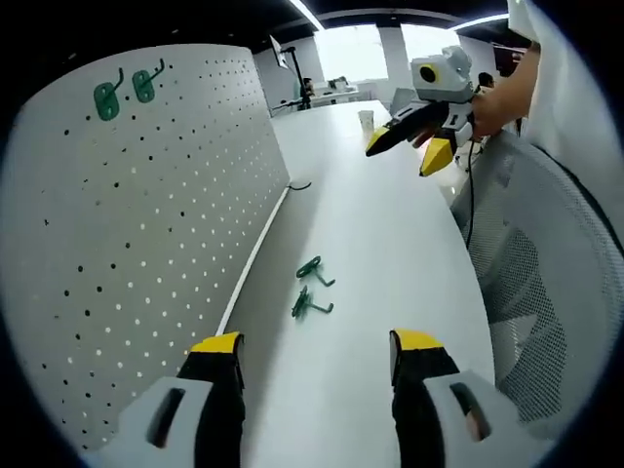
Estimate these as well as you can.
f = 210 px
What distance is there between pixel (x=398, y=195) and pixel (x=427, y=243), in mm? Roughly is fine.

140 millimetres

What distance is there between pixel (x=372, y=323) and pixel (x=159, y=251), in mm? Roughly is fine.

250 millimetres

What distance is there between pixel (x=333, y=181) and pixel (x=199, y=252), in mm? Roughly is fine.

350 millimetres

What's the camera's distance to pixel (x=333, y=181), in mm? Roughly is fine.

480 millimetres

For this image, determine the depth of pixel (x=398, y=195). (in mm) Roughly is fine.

387 millimetres

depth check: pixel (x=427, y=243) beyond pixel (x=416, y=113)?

yes

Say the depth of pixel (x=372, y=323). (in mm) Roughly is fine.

221 millimetres

